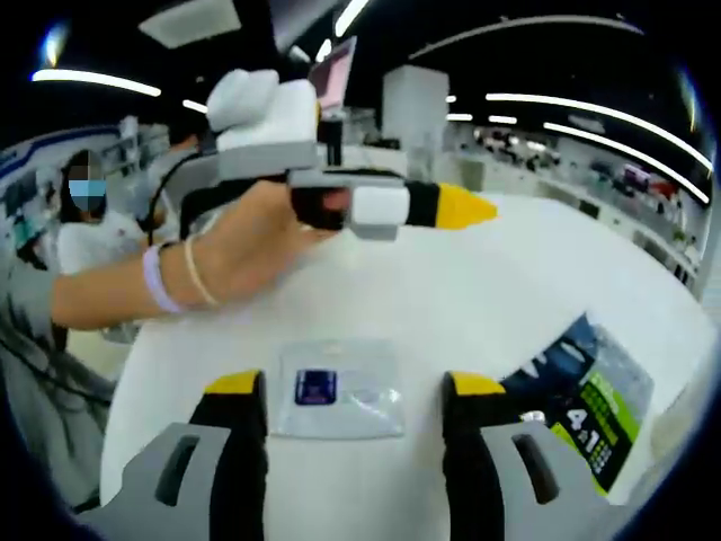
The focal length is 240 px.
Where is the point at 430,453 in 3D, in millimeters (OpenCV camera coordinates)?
(34, 85, 83)

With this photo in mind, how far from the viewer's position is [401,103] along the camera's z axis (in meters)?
3.388

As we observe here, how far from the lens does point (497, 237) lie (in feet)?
0.985

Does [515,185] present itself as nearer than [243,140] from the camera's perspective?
No

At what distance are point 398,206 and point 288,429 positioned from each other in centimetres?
13.0

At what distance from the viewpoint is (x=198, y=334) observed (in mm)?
145

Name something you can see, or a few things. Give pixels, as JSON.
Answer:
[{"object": "printed leaflet", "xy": [597, 400]}, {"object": "clear packet", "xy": [338, 389]}]

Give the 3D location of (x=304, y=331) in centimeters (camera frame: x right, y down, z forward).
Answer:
(-3.5, 4.2, 15.4)

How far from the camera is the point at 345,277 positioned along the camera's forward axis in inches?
8.34

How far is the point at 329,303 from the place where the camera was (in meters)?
0.181

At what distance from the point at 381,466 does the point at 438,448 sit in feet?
0.093

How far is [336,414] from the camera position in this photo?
10.4cm

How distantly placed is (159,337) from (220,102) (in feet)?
0.572

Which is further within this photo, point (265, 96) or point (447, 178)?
point (447, 178)

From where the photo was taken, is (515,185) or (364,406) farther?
(515,185)

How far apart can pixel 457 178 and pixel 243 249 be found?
3517 millimetres

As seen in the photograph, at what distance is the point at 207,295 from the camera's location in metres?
0.141

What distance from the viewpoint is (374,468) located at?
79 mm
